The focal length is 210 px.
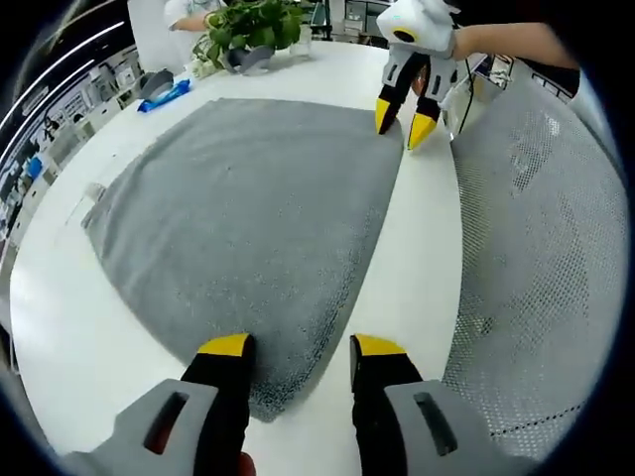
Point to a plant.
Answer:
(248,22)

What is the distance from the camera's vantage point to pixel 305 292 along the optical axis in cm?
13.7

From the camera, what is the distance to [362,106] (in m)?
0.286

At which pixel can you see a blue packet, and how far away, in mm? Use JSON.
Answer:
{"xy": [164, 96], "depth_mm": 374}

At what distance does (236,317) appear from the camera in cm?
12.7

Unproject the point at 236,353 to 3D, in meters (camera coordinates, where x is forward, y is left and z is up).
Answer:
(0.084, 0.035, -0.052)

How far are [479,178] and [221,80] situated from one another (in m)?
0.644

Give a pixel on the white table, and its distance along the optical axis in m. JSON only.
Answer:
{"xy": [417, 268], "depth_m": 0.146}

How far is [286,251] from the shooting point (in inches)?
5.97

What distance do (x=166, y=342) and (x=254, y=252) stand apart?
9.9cm

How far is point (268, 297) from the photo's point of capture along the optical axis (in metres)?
0.135

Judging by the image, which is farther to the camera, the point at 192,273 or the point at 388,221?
the point at 388,221

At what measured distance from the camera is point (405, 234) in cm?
16.1

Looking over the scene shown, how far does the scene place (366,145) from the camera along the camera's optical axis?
0.728 ft

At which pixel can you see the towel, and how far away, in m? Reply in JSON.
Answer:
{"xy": [248, 218], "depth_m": 0.167}

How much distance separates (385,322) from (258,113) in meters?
0.315

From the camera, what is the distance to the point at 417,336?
120mm

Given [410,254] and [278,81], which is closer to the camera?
[410,254]

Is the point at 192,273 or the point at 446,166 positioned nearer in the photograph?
the point at 192,273

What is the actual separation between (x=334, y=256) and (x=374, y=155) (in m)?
0.134

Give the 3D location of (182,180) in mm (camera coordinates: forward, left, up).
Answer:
(196, 144, 67)
